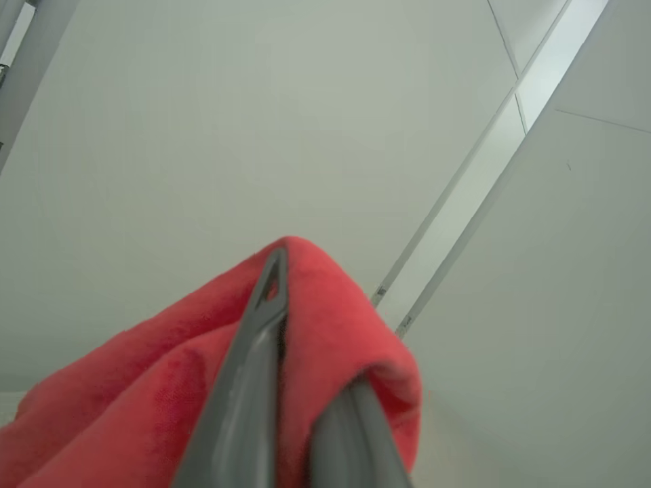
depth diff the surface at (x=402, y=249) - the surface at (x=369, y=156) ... 34.2 centimetres.
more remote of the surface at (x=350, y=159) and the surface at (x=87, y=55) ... The surface at (x=350, y=159).
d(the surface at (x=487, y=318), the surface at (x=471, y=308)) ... 4.5 centimetres.
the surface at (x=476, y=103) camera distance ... 105.0 centimetres.
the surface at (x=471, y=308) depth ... 93.7 centimetres.
